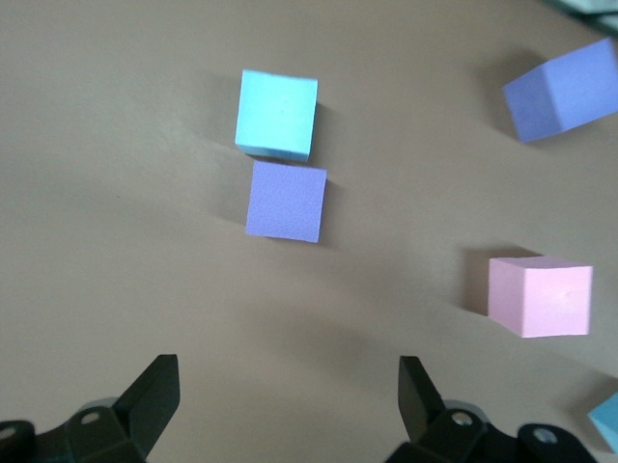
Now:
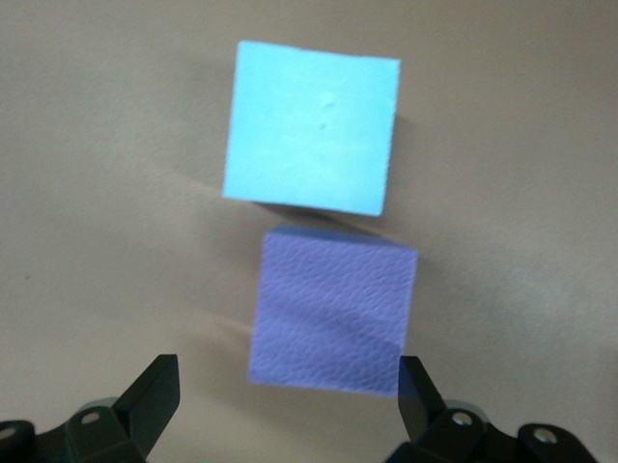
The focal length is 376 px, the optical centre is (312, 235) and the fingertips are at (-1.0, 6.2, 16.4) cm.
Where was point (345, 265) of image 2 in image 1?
[292, 177]
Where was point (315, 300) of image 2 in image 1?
[277, 194]
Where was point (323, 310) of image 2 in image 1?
[282, 199]
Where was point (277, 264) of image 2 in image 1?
[259, 176]
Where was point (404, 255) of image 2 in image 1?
[320, 172]
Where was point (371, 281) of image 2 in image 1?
[304, 184]
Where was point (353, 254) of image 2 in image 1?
[296, 171]
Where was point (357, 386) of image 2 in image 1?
[298, 236]
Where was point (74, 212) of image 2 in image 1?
[146, 158]
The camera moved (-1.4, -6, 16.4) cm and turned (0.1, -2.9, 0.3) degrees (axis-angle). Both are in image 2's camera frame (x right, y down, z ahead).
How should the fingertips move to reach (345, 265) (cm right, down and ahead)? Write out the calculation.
In image 1: (292, 177)
Lens distortion: small
With the camera's turn undone = (292, 177) rotated by (-0.1, 2.9, -0.3) degrees = (311, 178)
Shift in y = 178 - 265 = -87 px
Pixels from centre = 178 - 235 = -57 px
Depth = (focal length * move down - pixels from centre * move ahead) / shift = (376 * (-6) - (-57) * 16.4) / (-87) = (-2256 - (-934.8)) / (-87) = -1321.2 / (-87) = 15.2 cm
Right of the camera = (x - centre x) * depth / focal length = (345 - 312) * 15.2 / 376 = 1.3 cm
Down from the camera = (y - centre y) * depth / focal length = (265 - 235) * 15.2 / 376 = 1.2 cm
Offset = (right, down, depth) - fingertips = (1.3, 1.2, 15.2) - (-1.0, 6.2, 16.4) = (2.3, -5.0, -1.2) cm
Between the fingers? no
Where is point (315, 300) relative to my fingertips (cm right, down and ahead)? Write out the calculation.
In image 1: (277, 194)
Lens distortion: small
With the camera's turn undone = (277, 194) rotated by (-0.1, 2.9, -0.3) degrees = (296, 195)
Shift in y = 195 - 300 = -105 px
Pixels from centre = 195 - 235 = -40 px
Depth = (focal length * move down - pixels from centre * move ahead) / shift = (376 * (-6) - (-40) * 16.4) / (-105) = (-2256 - (-656)) / (-105) = -1600 / (-105) = 15.2 cm
Right of the camera = (x - centre x) * depth / focal length = (315 - 312) * 15.2 / 376 = 0.1 cm
Down from the camera = (y - centre y) * depth / focal length = (300 - 235) * 15.2 / 376 = 2.6 cm
Offset = (right, down, depth) - fingertips = (0.1, 2.6, 15.2) - (-1.0, 6.2, 16.4) = (1.1, -3.6, -1.2) cm
Between the fingers? no
